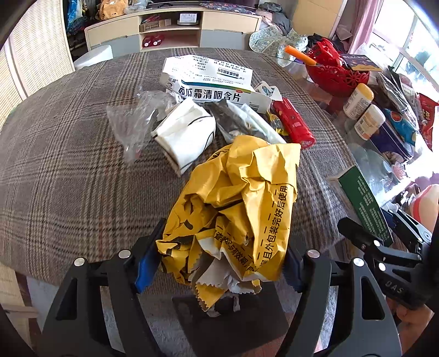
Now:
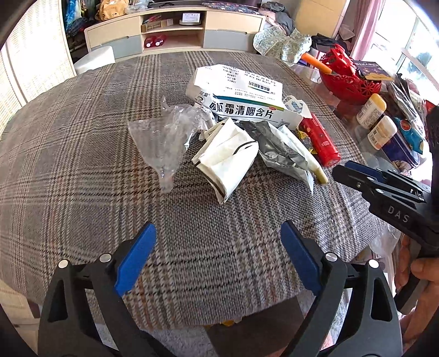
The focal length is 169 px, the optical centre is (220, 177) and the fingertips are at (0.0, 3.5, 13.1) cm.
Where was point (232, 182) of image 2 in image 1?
[186, 152]
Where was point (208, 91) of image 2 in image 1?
[176, 77]
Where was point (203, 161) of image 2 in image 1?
[159, 133]
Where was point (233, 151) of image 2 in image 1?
[187, 124]
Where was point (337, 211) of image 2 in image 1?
[310, 193]
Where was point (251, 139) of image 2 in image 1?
[207, 114]
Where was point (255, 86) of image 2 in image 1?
[224, 72]
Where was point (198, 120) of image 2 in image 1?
[166, 103]
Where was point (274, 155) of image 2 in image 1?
[237, 133]
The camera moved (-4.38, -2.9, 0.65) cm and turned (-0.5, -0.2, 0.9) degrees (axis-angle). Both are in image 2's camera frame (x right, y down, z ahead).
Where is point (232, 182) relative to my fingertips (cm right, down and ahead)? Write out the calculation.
Same point in image 1: (186, 152)
Lens distortion: small
With the camera's turn undone = (186, 152) rotated by (0.5, 0.2, -0.9) degrees = (186, 151)
Disparity in x = 186 - 232 = -46 px
Pixels from centre = 186 - 220 = -34 px
Depth = (focal length * move right - pixels from centre * move ahead) / disparity = (169 * (-4.38) - (-34) * 0.65) / (-46) = (-740.22 - (-22.1)) / (-46) = -718.12 / (-46) = 15.6 cm
Right of the camera = (x - centre x) * depth / focal length = (232 - 220) * 15.6 / 169 = 1.1 cm
Down from the camera = (y - centre y) * depth / focal length = (182 - 177) * 15.6 / 169 = 0.5 cm
Offset = (right, down, depth) - fingertips = (1.1, 0.5, 15.6) - (0.0, 3.5, 13.1) = (1.1, -3.0, 2.5) cm
Between the fingers? no
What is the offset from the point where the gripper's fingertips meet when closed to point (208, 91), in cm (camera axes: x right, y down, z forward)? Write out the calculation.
Same point in image 1: (176, 77)
Lens distortion: too large to triangulate
Estimated depth ≈ 18.1 cm
Right of the camera ≈ -1.3 cm
Down from the camera ≈ -10.1 cm
Offset = (right, down, depth) - fingertips = (-1.3, -10.1, 18.1) - (0.0, 3.5, 13.1) = (-1.3, -13.6, 5.0) cm
Between the fingers? no
